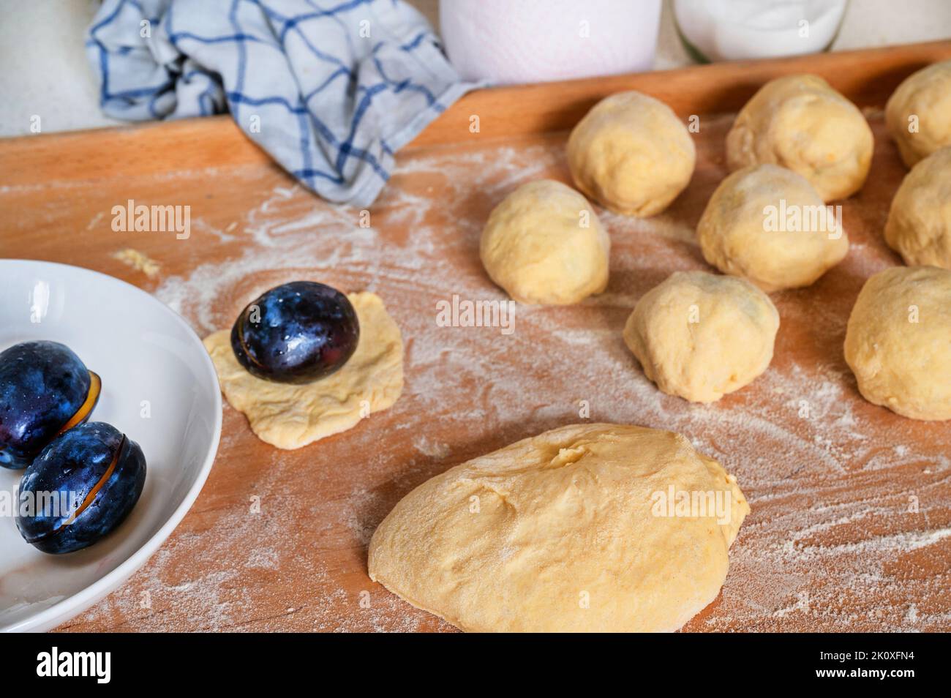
Question: Looking at the picture, what's the actual width of the dark blue plum at [88, 485] in meters?
Answer: approx. 0.036 m

Question: I'm wondering whether the whole plum on dough at [295, 333] is less wide than 0.02 m. Write 1 for yes and 0 for no.
Answer: 0

Question: Depth estimate for the whole plum on dough at [295, 333], please. Report lengths in meters.
Answer: approx. 0.516 m

